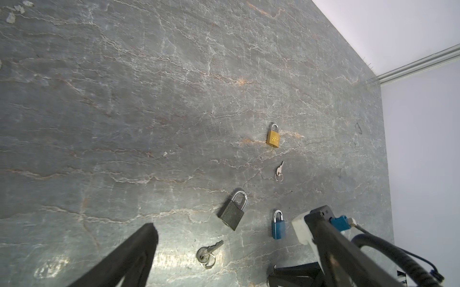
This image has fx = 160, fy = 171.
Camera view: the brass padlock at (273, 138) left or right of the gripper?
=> right
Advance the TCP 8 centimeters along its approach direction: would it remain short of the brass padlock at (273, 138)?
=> yes
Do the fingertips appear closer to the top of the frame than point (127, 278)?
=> yes
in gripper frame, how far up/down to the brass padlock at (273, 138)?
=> down 4.1 centimeters
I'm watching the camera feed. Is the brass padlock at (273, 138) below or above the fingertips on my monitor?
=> above
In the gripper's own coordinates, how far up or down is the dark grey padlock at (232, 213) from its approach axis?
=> down 10.3 centimeters
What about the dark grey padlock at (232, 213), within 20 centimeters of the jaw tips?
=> yes
